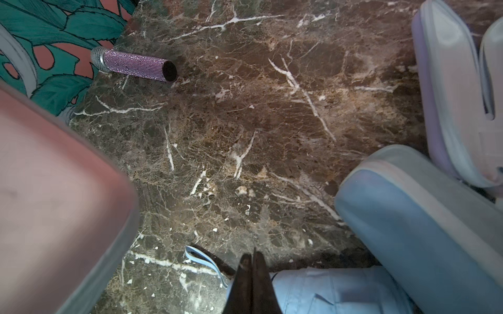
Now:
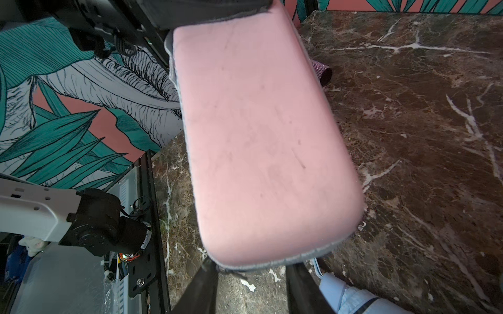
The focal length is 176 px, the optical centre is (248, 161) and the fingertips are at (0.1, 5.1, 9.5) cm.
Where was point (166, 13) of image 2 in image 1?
out of view
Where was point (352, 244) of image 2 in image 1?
[246, 232]
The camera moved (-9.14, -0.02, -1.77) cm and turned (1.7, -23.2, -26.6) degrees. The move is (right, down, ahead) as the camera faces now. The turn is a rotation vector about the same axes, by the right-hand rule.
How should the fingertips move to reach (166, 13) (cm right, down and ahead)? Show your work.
In image 1: out of view, so can't triangulate
Depth ~ 11.0 cm
Right of the camera ~ -5.2 cm
Down from the camera ~ -8.6 cm
Offset = (right, down, depth) - fingertips = (-5.2, -8.6, 11.0) - (0.1, 5.1, 9.5) = (-5.3, -13.7, 1.5) cm
Would closing now pinch that exact spot? no
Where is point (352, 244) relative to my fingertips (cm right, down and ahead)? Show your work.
In image 1: (246, 232)
Lens distortion: small
Corrected for the turn = (246, 232) rotated by (-1.7, 23.2, 26.6) degrees = (282, 249)
Parallax in x = 282 - 352 = -70 px
Pixels from centre = 282 - 248 = 34 px
Depth = (focal length * move right - pixels from centre * move ahead) / parallax = (176 * (-9.14) - 34 * (-1.77)) / (-70) = (-1608.64 - (-60.18)) / (-70) = -1548.46 / (-70) = 22.1 cm
Right of the camera ~ 13.0 cm
Down from the camera ~ 9.7 cm
Offset = (right, down, depth) - fingertips = (13.0, 9.7, 22.1) - (0.1, 5.1, 9.5) = (12.9, 4.6, 12.6) cm
Would closing now pinch that exact spot? no
